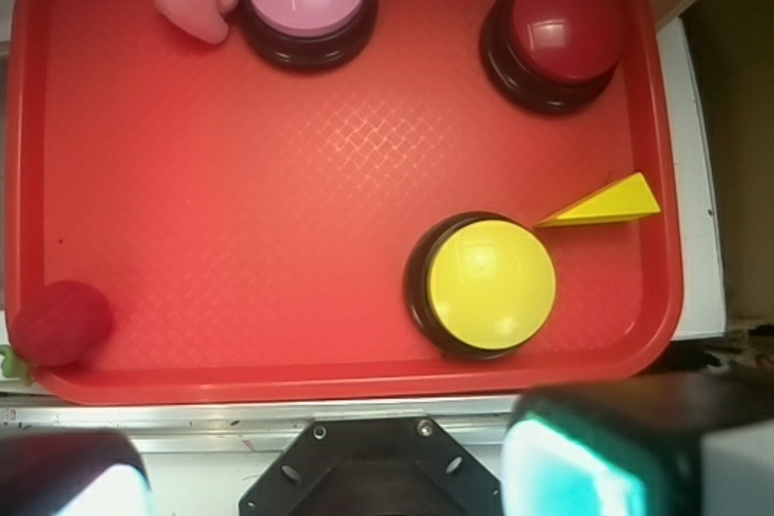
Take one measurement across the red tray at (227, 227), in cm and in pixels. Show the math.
Physical size ≈ 40.7 cm
Opposite edges: (6, 171), (672, 171)
Size in pixels = 672 − 6 = 666 px
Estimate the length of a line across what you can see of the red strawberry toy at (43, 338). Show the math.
Physical size ≈ 6.6 cm
Opposite edges: (3, 371), (99, 294)
Size in pixels = √((99 − 3)² + (371 − 294)²) = 123 px
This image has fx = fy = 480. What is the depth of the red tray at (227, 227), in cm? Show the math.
Depth = focal length × physical size / size in pixels = 480 × 40.7 / 666 = 29.3 cm
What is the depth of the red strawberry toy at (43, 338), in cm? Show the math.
Depth = focal length × physical size / size in pixels = 480 × 6.6 / 123 = 25.8 cm
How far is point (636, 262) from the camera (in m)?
0.296
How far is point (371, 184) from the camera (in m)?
0.295
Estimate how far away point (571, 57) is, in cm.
26.7
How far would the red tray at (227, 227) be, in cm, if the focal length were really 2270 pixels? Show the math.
Depth = focal length × physical size / size in pixels = 2270 × 40.7 / 666 = 138.7 cm
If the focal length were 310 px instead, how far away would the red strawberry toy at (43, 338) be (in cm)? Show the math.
Depth = focal length × physical size / size in pixels = 310 × 6.6 / 123 = 16.6 cm
